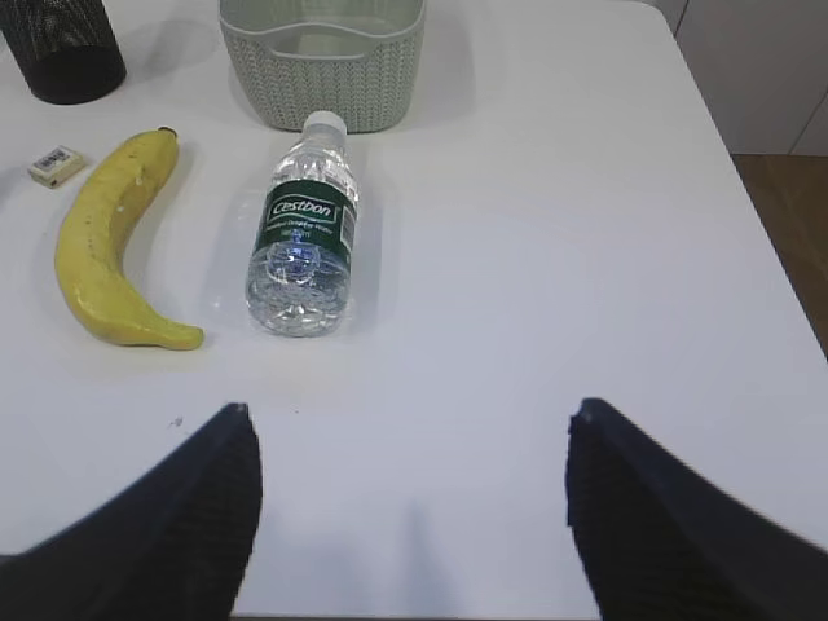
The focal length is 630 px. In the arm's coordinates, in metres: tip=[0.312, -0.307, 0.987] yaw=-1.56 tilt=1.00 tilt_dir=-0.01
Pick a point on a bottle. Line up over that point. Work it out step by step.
Bottle: at (305, 234)
Spot straight below the gripper: (389, 591)
Gap right in the image ≈ -0.050 m
Gap up in the image ≈ 0.184 m
Image right, in the arm's axes = (cos(yaw), sin(yaw)) = (cos(-1.56), sin(-1.56)) = (0.011, -1.000)
Image up, in the arm's axes = (-sin(yaw), cos(yaw)) = (1.000, 0.011)
Move = gap right × image right + gap up × image up = -0.050 × (0.011, -1.000) + 0.184 × (1.000, 0.011) = (0.183, 0.052) m
Goal = tip + move = (0.312, -0.307) + (0.183, 0.052) = (0.495, -0.255) m
Length of the move = √(0.183² + 0.052²) = 0.190 m
Lined up before moving (within 0.02 m)? 0.190 ≥ 0.02, so no
